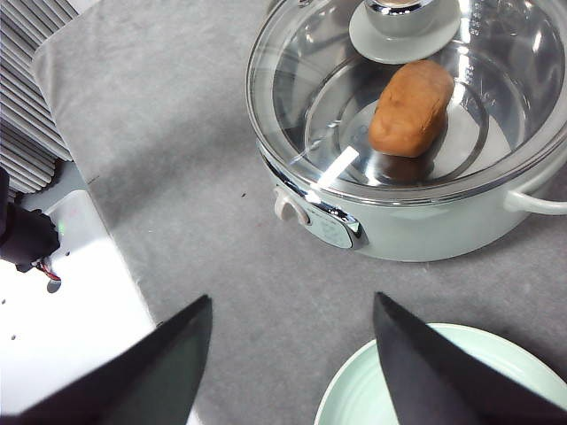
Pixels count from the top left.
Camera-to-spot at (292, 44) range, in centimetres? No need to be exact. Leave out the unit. 35
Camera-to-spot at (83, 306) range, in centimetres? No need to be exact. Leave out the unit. 44
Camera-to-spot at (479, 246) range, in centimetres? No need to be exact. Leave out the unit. 32
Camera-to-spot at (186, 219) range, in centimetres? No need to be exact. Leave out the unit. 45
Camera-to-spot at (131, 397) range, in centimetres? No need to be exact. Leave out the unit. 7
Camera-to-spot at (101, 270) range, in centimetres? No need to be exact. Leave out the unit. 45
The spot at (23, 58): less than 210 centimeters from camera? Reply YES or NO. YES
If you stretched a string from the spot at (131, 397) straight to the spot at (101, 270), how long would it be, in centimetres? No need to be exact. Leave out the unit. 42
